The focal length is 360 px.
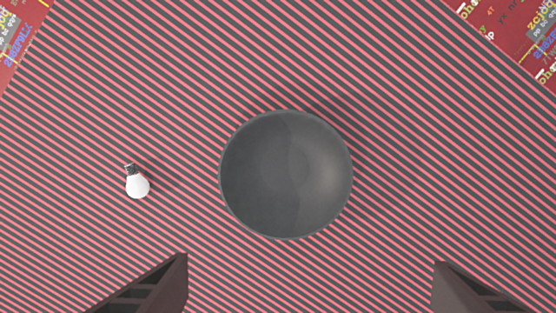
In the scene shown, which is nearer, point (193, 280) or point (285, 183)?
point (285, 183)

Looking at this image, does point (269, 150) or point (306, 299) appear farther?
point (306, 299)

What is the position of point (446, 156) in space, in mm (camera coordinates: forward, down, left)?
(445, -1, -207)

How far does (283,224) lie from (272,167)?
7.1 centimetres

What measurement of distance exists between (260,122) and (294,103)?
0.051 metres

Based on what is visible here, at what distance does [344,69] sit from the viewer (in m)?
0.424

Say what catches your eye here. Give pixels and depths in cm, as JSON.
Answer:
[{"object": "bulb", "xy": [135, 182], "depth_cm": 43.0}, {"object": "bowl", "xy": [285, 175], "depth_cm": 44.7}]

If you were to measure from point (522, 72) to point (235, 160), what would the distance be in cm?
35.2

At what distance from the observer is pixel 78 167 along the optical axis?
451mm

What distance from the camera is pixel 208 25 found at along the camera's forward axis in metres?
0.414

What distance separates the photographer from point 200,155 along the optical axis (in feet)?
1.465

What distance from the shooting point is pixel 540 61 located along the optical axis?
129.5 centimetres

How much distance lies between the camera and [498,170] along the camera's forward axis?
44.9cm

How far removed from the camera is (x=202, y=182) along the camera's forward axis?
0.454 meters

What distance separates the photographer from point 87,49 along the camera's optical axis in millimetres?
420

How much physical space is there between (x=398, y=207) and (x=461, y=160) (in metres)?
0.096

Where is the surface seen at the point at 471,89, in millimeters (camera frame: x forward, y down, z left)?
(428, -79, -229)

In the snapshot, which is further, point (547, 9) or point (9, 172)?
point (547, 9)
